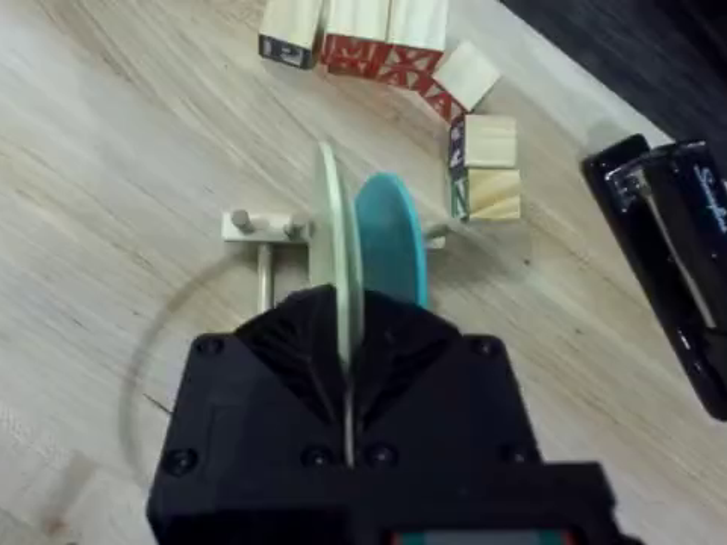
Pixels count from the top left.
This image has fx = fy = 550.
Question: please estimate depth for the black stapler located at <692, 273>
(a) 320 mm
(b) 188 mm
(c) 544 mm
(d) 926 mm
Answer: a

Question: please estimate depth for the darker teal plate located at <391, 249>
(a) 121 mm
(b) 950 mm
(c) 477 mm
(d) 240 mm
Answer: d

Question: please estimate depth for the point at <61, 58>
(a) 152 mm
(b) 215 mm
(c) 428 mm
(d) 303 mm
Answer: d

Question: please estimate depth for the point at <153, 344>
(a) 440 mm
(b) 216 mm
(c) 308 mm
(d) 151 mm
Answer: c

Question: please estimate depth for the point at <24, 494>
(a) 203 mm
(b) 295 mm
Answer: b

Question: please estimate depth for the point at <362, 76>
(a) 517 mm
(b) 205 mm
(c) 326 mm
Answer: c

